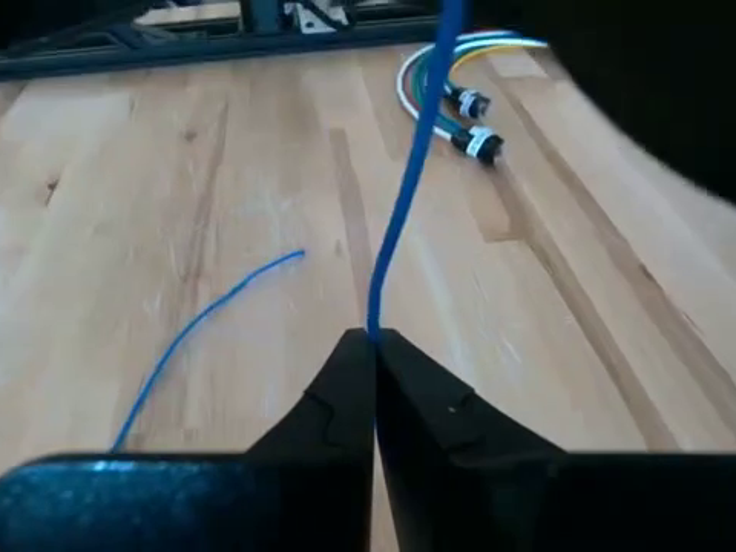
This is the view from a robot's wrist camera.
* **depth to pixel (x=503, y=207):** 351 mm
* **3D distance between pixel (x=236, y=175) and pixel (x=713, y=206):** 339 mm
* **pixel (x=652, y=321) or pixel (x=713, y=206) farther away:** pixel (x=713, y=206)
* **range delta pixel (x=117, y=59) minus pixel (x=468, y=229):** 170 mm
* **closest to lens, pixel (x=236, y=175) or pixel (x=661, y=430):** pixel (x=661, y=430)
